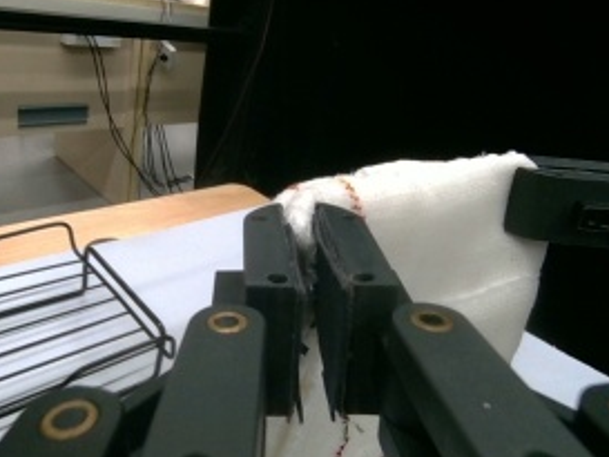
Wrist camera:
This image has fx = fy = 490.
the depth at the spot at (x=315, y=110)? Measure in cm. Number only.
153
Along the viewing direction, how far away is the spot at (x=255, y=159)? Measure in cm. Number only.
152
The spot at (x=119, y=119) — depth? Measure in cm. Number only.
150
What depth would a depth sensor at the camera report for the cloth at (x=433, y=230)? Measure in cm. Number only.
15
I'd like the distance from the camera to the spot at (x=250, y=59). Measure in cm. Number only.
136
